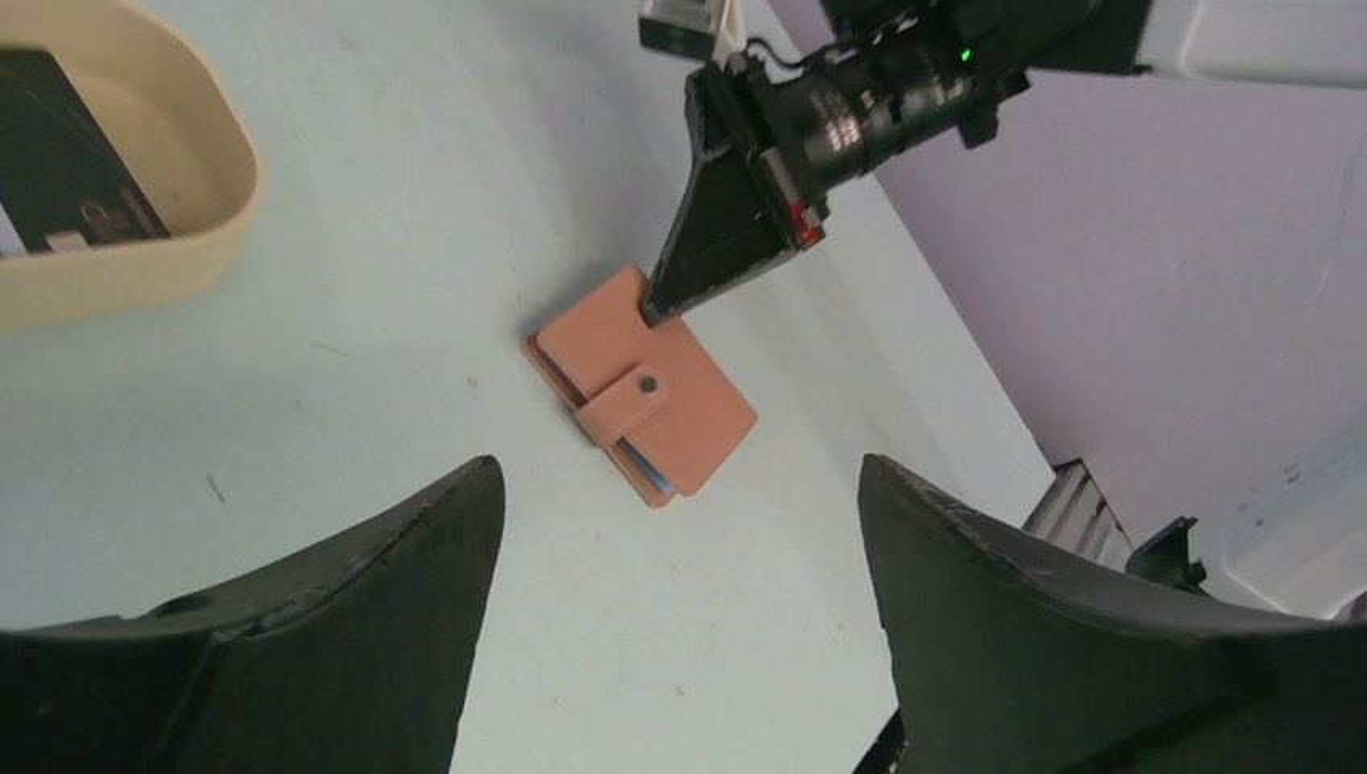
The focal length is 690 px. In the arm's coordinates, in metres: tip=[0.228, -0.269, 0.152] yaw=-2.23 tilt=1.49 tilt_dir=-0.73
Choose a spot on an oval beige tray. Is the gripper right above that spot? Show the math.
Oval beige tray: pixel (149, 87)
Where the gripper would land: (419, 619)
Gap right in the picture ≈ -0.141 m
Gap up in the picture ≈ 0.161 m
Picture right, in the arm's axes = (cos(yaw), sin(yaw)) = (cos(-2.23), sin(-2.23)) = (-0.612, -0.790)
Picture up, in the arm's axes = (-sin(yaw), cos(yaw)) = (0.790, -0.612)
Move = gap right × picture right + gap up × picture up = -0.141 × (-0.612, -0.790) + 0.161 × (0.790, -0.612) = (0.213, 0.013) m
Goal = tip + move = (0.228, -0.269) + (0.213, 0.013) = (0.441, -0.256) m
Length of the move = √(0.213² + 0.013²) = 0.213 m
Lined up (within 0.02 m)? 0.213 ≥ 0.02, so no
